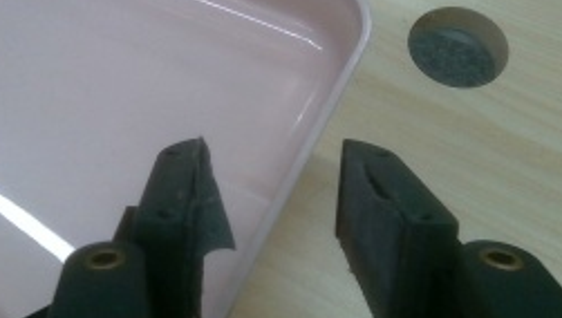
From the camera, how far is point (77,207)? 191mm.
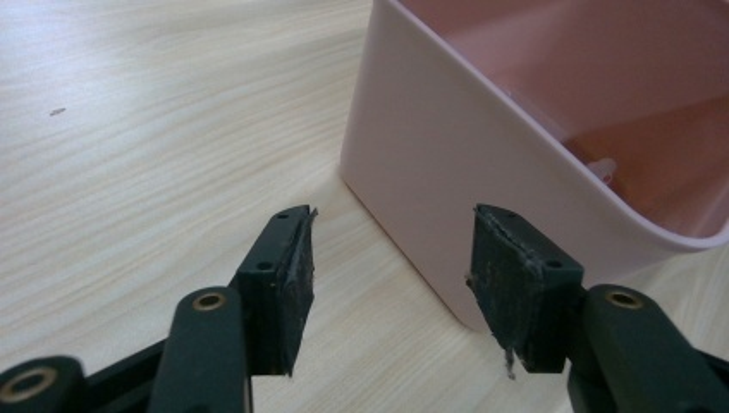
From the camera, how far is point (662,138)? 270mm.
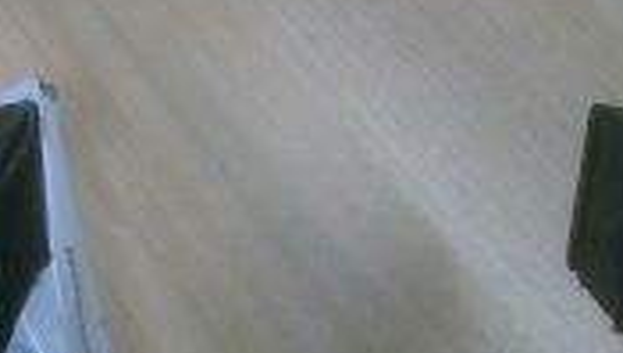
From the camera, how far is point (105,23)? 144mm.
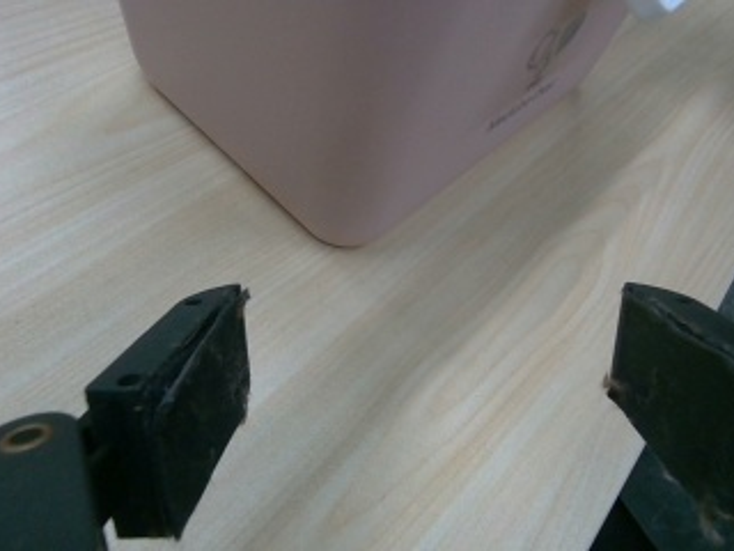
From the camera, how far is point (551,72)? 222mm.
